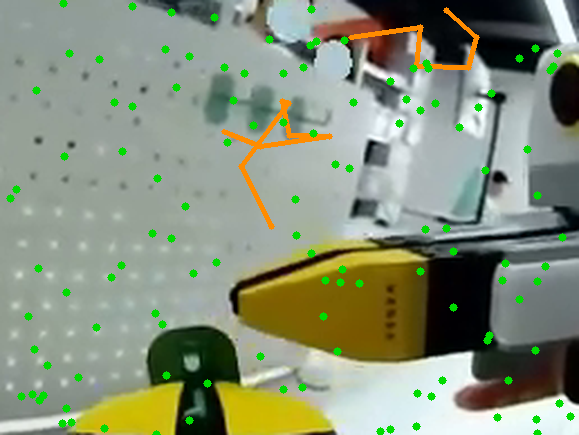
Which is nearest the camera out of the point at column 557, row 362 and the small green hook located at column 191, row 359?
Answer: The small green hook located at column 191, row 359
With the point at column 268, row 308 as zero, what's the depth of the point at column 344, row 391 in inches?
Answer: Roughly 18.6 inches
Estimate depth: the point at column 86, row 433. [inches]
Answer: Roughly 3.1 inches
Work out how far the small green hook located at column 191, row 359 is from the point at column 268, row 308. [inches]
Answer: Roughly 1.0 inches
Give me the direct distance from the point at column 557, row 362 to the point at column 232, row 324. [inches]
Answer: Roughly 14.6 inches
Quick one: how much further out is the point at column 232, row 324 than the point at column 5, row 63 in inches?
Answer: Roughly 9.4 inches
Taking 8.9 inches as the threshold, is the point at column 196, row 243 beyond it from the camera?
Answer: Yes
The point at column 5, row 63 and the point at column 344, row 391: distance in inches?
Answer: Roughly 21.0 inches
